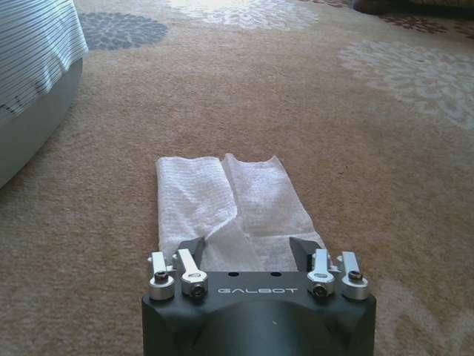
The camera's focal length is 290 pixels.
Is point 359,173 or point 198,178 the nearer one? Answer in a sentence.
When point 359,173 and point 198,178 are compared by distance to the camera, the closer is point 198,178.
Work out how far point 423,157 is from the camera's viewpoint. Report lengths in mm. Answer in a sentence.
Point 423,157 sits 428 millimetres from the camera.
How far is point 321,146 from me, looking through this camera? Report lengths in mm. Answer in a sentence.
Relative to the camera, point 321,146 sits at a depth of 426 millimetres.
How far off is point 251,181 from whoever took this picture? Report lengths in mm. Answer in a sentence.
In camera coordinates, point 251,181 has a depth of 337 millimetres.
